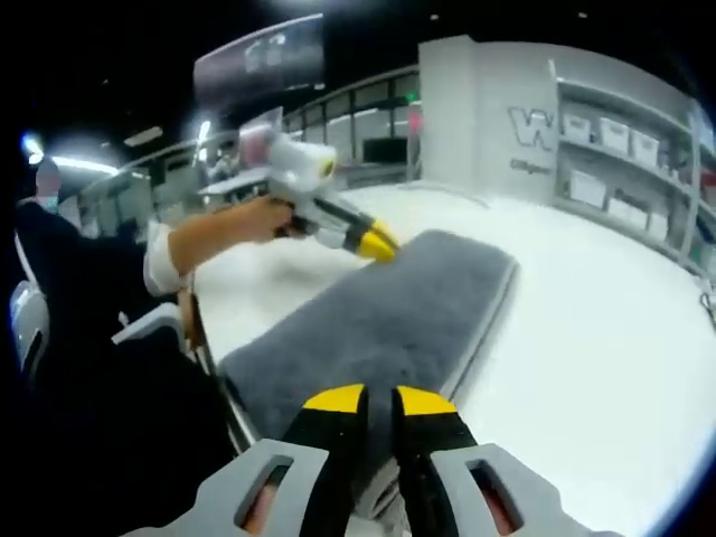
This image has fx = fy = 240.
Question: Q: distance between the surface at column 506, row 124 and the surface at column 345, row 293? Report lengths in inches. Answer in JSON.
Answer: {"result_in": 111.5}

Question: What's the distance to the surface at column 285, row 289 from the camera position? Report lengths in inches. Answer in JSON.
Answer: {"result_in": 11.9}

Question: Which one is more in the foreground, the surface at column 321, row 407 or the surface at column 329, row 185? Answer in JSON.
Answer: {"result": "surface at column 321, row 407"}

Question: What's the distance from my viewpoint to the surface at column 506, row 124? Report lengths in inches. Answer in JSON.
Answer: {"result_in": 75.2}

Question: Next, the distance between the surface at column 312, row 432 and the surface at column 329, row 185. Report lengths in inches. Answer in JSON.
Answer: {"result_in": 10.7}

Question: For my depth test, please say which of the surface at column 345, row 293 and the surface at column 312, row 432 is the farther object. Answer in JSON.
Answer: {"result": "surface at column 345, row 293"}

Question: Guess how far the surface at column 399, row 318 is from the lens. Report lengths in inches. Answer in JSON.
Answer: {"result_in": 8.2}

